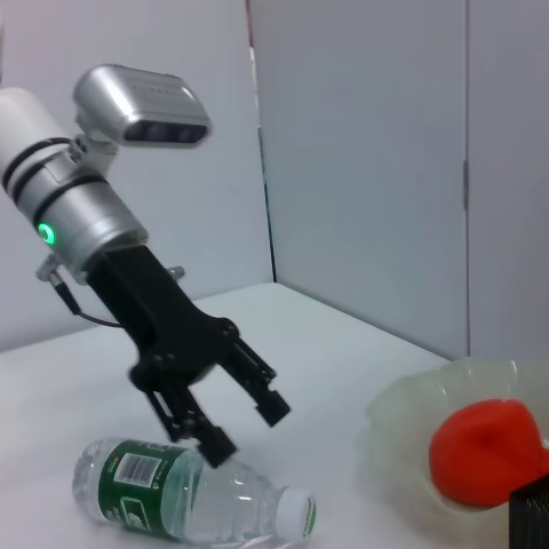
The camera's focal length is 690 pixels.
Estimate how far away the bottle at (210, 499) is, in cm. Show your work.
True span ≈ 18.3 cm
Opposite edges: (74, 474), (315, 519)
Apparent span = √((315 - 74)² + (519 - 474)²) = 245 px
Depth = focal length × true span / apparent span = 690 × 18.3 / 245 = 51.5 cm
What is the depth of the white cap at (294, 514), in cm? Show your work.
True span ≈ 2.6 cm
Opposite edges: (276, 512), (315, 517)
Apparent span = √((315 - 276)² + (517 - 512)²) = 39 px
Depth = focal length × true span / apparent span = 690 × 2.6 / 39 = 46.0 cm
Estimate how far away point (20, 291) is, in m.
0.878
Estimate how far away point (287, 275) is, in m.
1.011
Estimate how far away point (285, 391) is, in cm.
70.3
